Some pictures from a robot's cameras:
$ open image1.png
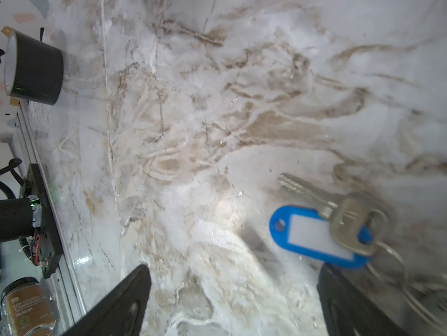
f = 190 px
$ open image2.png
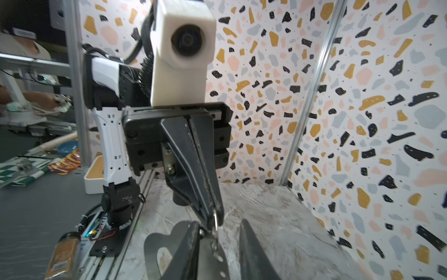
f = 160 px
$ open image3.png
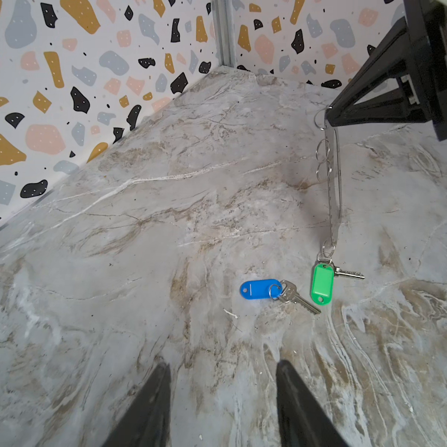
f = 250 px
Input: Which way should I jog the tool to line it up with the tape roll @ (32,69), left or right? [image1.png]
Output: Left
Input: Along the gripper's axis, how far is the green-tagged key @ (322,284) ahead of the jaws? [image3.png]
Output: 168 millimetres
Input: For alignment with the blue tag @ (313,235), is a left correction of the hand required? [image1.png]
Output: Nope
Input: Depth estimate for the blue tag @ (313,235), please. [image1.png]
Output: 100 millimetres
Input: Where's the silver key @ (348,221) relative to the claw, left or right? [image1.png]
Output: Right
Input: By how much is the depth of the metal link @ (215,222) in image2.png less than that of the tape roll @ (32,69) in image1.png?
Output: 189 millimetres
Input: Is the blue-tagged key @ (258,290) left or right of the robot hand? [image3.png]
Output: Right
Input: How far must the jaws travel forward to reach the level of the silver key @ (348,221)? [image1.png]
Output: 9 millimetres
